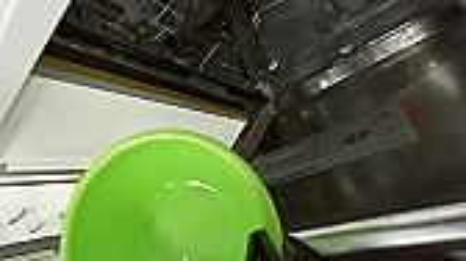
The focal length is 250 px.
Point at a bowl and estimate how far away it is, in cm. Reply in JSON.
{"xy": [173, 201], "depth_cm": 17.7}
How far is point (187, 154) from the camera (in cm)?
15.1
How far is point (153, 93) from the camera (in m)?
0.514
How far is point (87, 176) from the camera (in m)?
0.151
